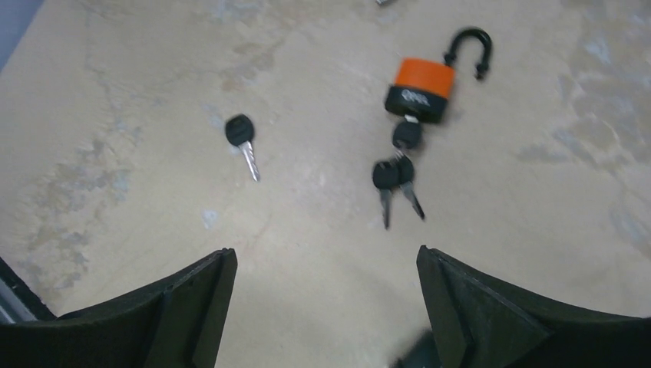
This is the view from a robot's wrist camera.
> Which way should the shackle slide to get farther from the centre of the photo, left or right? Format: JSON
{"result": "right"}
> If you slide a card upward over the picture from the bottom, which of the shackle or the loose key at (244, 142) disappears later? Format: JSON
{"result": "the shackle"}
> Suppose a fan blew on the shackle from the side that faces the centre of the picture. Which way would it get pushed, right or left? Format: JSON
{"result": "right"}
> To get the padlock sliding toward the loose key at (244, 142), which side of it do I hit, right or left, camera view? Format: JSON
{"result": "right"}
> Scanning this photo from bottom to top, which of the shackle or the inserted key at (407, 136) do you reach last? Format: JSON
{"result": "the shackle"}
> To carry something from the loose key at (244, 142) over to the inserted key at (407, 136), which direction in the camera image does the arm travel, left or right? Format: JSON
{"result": "right"}
